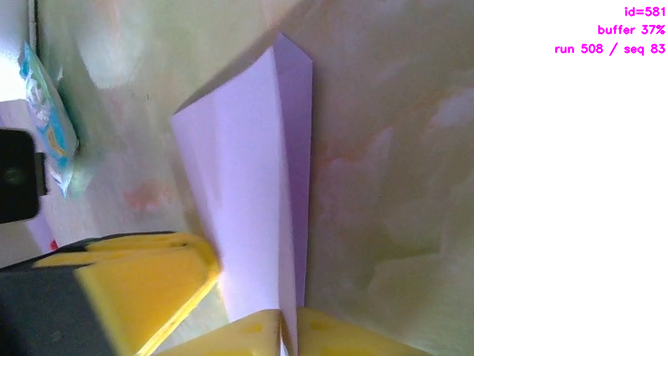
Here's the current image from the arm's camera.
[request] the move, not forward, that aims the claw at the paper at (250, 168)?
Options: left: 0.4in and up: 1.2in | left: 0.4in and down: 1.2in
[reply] left: 0.4in and up: 1.2in
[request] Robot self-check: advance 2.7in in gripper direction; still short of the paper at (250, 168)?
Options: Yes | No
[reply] No
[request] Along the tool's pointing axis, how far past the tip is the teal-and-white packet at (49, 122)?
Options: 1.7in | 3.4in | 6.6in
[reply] 6.6in
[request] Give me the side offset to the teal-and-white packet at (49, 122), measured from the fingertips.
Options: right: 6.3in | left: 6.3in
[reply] left: 6.3in
